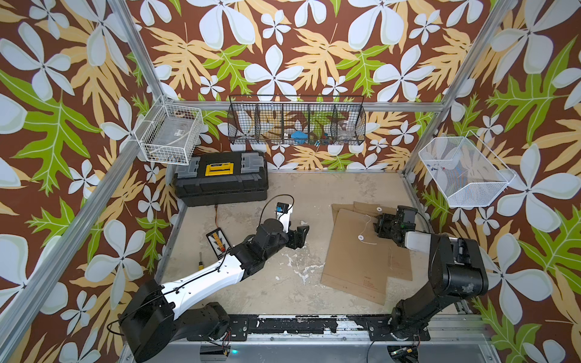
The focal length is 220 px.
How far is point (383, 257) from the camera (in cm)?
90.9
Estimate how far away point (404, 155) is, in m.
1.187
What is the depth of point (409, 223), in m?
0.770
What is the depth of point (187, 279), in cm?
47.3
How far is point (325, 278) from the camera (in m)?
0.867
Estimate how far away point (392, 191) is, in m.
1.149
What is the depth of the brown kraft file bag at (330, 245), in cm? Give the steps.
Real size ≈ 34.0 cm
Endpoints: (320, 282), (339, 208)
Size in pixels = √((339 − 320)² + (282 − 208)²) = 76 px
Distance = focal length × real size / size in pixels = 220 × 34.0 / 76 = 98.4 cm
